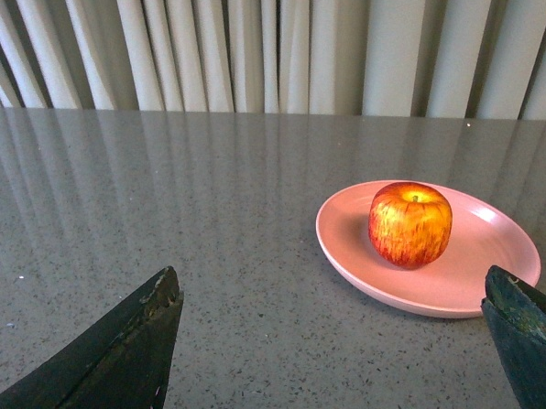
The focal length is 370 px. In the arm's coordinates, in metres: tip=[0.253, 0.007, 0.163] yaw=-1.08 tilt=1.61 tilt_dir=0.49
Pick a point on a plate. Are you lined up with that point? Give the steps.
Plate: at (485, 244)
Where the gripper would land if lowered vertically: below the picture
Offset right in the picture: about 0.185 m
Offset up in the picture: about 0.211 m
Picture right, in the arm's axes = (cos(yaw), sin(yaw)) = (cos(-1.08), sin(-1.08)) = (0.471, -0.882)
Picture up, in the arm's axes = (-sin(yaw), cos(yaw)) = (0.882, 0.471)
Move = offset right * picture right + offset up * picture up = 0.185 * (0.471, -0.882) + 0.211 * (0.882, 0.471) = (0.273, -0.064) m
New position = tip + move = (0.253, 0.007) + (0.273, -0.064) = (0.526, -0.057) m
Length of the move = sqrt(0.273^2 + (-0.064)^2) = 0.280 m
Lined up (within 0.02 m)? 0.280 >= 0.02, so no
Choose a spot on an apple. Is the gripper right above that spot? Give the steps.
Apple: at (410, 223)
Where the gripper would land if lowered vertically: below the picture
Offset right in the picture: about 0.089 m
Offset up in the picture: about 0.166 m
Picture right, in the arm's axes = (cos(yaw), sin(yaw)) = (cos(-1.08), sin(-1.08)) = (0.471, -0.882)
Picture up, in the arm's axes = (-sin(yaw), cos(yaw)) = (0.882, 0.471)
Move = offset right * picture right + offset up * picture up = 0.089 * (0.471, -0.882) + 0.166 * (0.882, 0.471) = (0.188, 0.000) m
New position = tip + move = (0.253, 0.007) + (0.188, 0.000) = (0.441, 0.007) m
Length of the move = sqrt(0.188^2 + 0.000^2) = 0.188 m
Lined up (within 0.02 m)? 0.188 >= 0.02, so no
